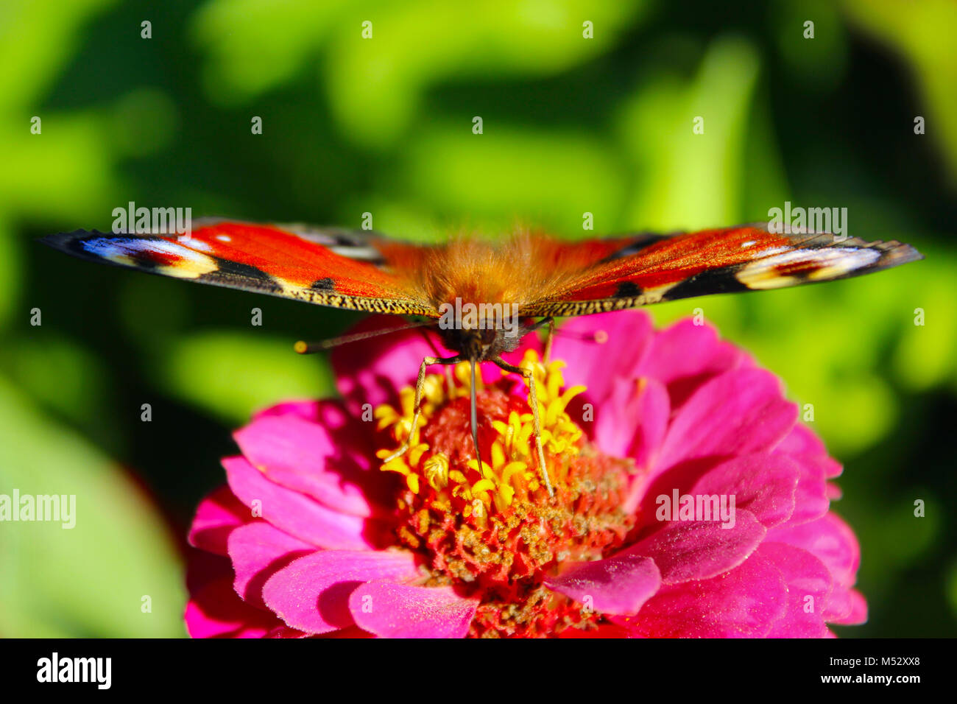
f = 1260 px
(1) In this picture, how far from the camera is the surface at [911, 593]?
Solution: 10.2 cm
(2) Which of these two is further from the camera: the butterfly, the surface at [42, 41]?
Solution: the surface at [42, 41]
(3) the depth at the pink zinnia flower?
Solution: 8.2 cm
